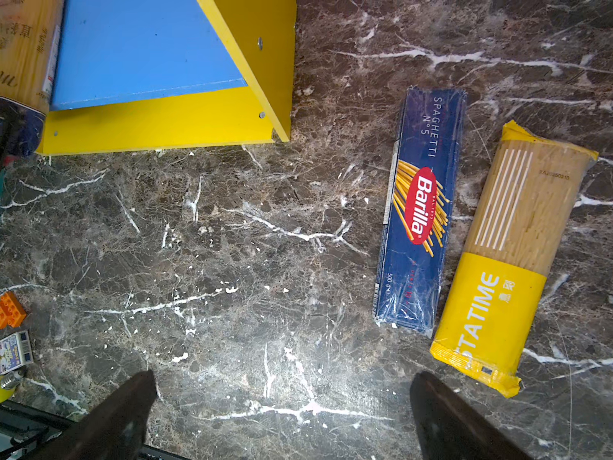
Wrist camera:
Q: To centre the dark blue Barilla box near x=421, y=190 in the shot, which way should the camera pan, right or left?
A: Right
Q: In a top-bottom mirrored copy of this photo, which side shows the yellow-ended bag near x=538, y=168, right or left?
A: Right
